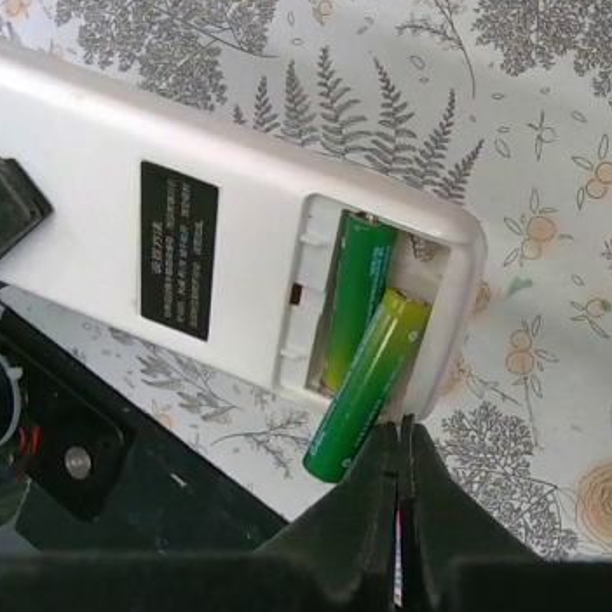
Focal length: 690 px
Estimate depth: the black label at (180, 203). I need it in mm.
133 mm
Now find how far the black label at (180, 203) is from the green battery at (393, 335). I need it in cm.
5 cm
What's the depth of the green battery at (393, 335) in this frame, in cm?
13 cm
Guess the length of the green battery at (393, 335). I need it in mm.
42 mm
